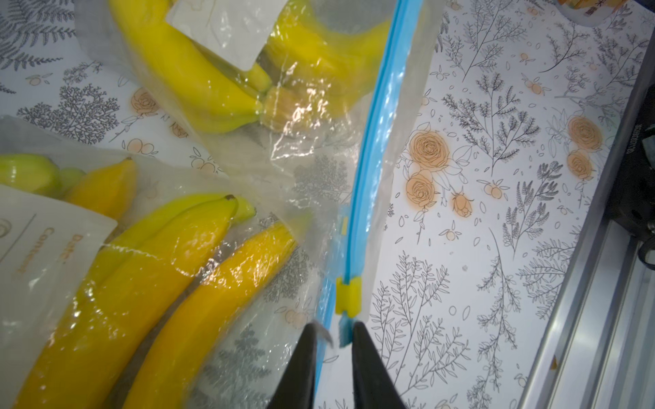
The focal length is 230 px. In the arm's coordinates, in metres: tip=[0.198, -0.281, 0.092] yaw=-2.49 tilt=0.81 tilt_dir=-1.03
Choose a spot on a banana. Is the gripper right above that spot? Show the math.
Banana: at (199, 322)
Spot straight below the gripper: (319, 313)
Offset right in the picture ~ -0.067 m
Offset up in the picture ~ 0.000 m
Picture right, in the arm's axes = (cos(yaw), sin(yaw)) = (cos(-2.49), sin(-2.49)) = (-0.795, -0.606)
Picture up, in the arm's axes = (-sin(yaw), cos(yaw)) = (0.606, -0.795)
Move = offset right * picture right + offset up * picture up = -0.067 * (-0.795, -0.606) + 0.000 * (0.606, -0.795) = (0.053, 0.041) m
Target = tip + move = (0.198, -0.281) + (0.053, 0.041) = (0.251, -0.240) m
Length of the move = sqrt(0.053**2 + 0.041**2) = 0.067 m
Lined up (within 0.02 m)? 0.067 >= 0.02, so no
